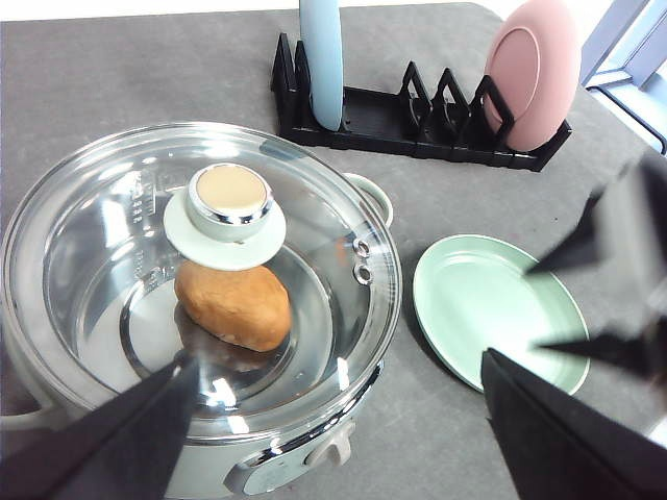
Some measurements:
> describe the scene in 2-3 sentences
A large pot with a clear lid sits on a grey surface, with a brown, potato-like object visible inside. Behind it is a black rack holding a blue plate and a pink plate, and a light green plate lies flat to the right. Dark, blurry gripper fingers show at the bottom and right edges.
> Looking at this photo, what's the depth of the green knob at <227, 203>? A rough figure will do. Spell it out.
Twenty-six centimetres.
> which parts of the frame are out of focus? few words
the dark gripper fingers at the edges
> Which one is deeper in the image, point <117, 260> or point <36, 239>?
Point <117, 260>.
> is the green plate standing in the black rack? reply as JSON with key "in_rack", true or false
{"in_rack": false}
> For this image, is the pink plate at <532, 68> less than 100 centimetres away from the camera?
Yes.
